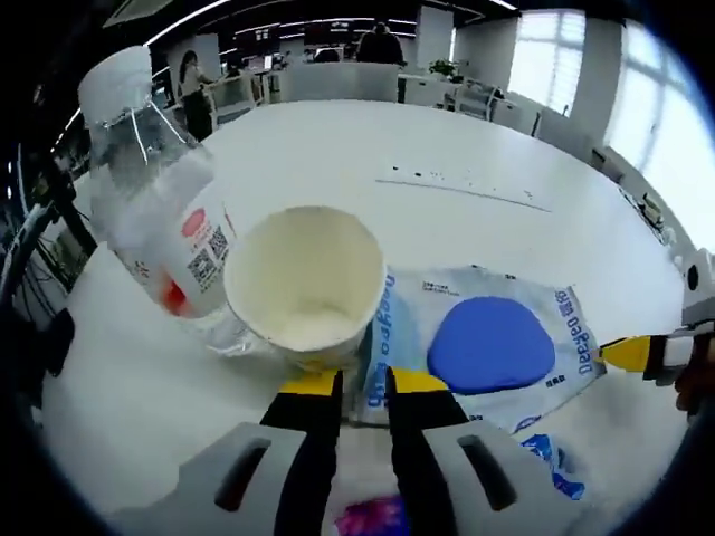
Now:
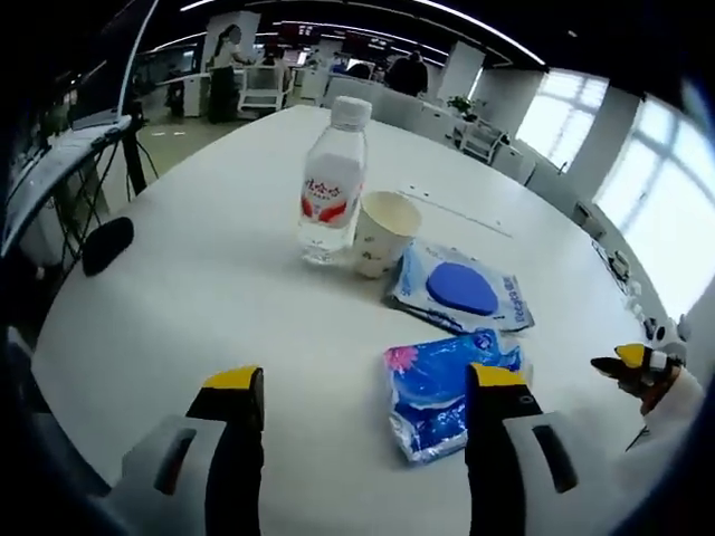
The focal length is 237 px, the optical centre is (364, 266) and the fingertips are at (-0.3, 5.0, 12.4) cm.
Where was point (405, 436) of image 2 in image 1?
out of view
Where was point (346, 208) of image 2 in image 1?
[183, 287]
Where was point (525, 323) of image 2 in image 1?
[594, 374]
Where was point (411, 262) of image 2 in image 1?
[393, 325]
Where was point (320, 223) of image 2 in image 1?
[175, 318]
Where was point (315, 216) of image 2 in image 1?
[163, 307]
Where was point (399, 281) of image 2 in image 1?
[366, 382]
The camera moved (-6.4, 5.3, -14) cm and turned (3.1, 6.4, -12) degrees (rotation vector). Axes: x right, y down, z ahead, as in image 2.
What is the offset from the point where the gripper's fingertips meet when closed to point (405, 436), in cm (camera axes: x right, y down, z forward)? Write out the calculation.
Match in image 1: out of view, so can't triangulate
Depth ≈ 14.0 cm
Right of the camera ≈ 3.0 cm
Down from the camera ≈ 12.6 cm
Offset = (right, down, depth) - fingertips = (3.0, 12.6, 14.0) - (-0.3, 5.0, 12.4) = (3.3, 7.6, 1.6) cm
Would the fingertips close on that exact spot? no
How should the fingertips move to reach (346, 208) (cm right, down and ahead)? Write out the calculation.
Match in image 1: (183, 287)
Lens distortion: too large to triangulate
Depth ≈ 20.8 cm
Right of the camera = (x - centre x) × depth / focal length = (346 - 364) × 20.8 / 237 = -1.6 cm
Down from the camera = (y - centre y) × depth / focal length = (208 - 266) × 20.8 / 237 = -5.1 cm
Offset = (right, down, depth) - fingertips = (-1.6, -5.1, 20.8) - (-0.3, 5.0, 12.4) = (-1.3, -10.1, 8.4) cm
Would the fingertips close on that exact spot? no
